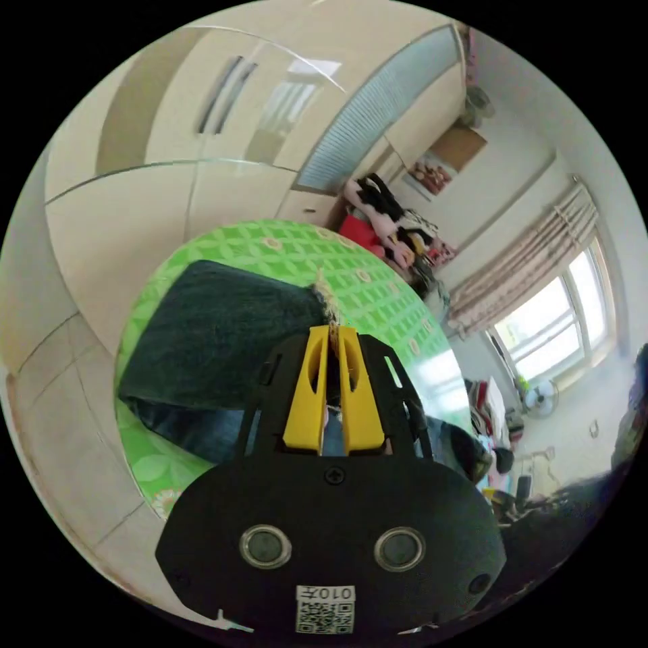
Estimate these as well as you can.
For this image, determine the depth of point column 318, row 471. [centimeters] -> approx. 5 centimeters
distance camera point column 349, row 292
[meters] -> approx. 0.59 meters
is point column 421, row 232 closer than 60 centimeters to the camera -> no
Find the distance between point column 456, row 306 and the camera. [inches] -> approx. 73 inches
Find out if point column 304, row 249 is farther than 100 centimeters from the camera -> no
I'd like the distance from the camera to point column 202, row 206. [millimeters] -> approx. 470 millimeters
